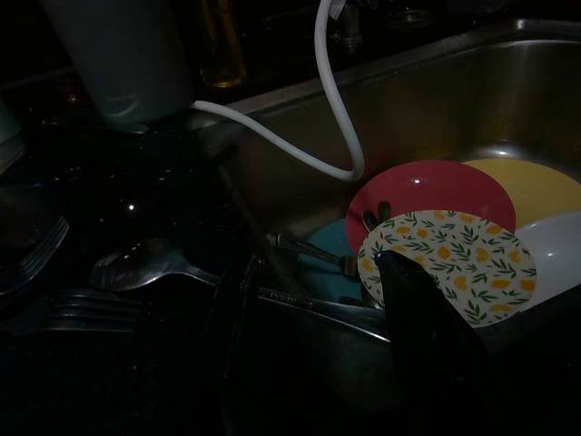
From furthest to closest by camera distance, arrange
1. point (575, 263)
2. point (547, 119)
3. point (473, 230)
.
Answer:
1. point (547, 119)
2. point (473, 230)
3. point (575, 263)

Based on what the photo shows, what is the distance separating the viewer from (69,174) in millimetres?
334

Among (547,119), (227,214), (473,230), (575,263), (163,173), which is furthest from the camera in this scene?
(547,119)

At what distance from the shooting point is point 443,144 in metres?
0.592

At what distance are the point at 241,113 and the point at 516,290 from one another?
36.6 centimetres

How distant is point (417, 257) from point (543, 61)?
34.4 centimetres

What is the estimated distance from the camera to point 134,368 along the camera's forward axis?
16.2cm

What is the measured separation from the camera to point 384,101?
0.512m

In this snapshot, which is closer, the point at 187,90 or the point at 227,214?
the point at 227,214

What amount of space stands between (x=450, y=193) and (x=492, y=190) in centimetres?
5.2

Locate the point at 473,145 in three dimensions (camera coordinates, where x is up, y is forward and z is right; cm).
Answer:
(11.5, 60.5, 30.5)

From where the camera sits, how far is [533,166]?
569mm

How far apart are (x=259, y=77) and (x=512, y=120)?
39.9 cm

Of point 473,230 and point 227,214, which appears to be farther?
point 473,230

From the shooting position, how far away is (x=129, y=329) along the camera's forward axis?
181 millimetres

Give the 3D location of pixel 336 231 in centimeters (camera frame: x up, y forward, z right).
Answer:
(-2.2, 54.1, 7.0)

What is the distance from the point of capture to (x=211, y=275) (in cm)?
20.0

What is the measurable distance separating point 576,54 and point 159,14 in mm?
526

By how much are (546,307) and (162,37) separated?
38.4 cm

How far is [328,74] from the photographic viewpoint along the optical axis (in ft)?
1.039

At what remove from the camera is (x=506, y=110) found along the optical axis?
565mm

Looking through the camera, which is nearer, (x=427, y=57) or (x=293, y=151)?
(x=293, y=151)

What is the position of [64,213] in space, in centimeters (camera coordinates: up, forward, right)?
(0.1, 28.2, -17.1)
